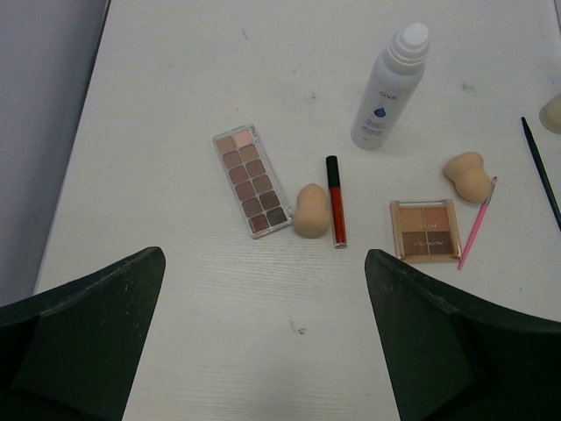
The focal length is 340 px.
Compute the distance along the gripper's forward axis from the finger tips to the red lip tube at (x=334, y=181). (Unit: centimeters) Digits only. 18.7
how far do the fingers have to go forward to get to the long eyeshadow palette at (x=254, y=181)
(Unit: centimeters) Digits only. 19.3
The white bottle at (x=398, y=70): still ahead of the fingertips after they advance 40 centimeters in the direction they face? no
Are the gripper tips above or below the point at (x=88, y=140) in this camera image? below
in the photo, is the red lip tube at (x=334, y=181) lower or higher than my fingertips higher
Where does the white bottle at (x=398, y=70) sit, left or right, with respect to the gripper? right
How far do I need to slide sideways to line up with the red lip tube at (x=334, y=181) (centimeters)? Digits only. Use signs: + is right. +6.8
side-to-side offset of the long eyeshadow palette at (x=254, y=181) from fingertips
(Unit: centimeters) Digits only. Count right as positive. -2.1
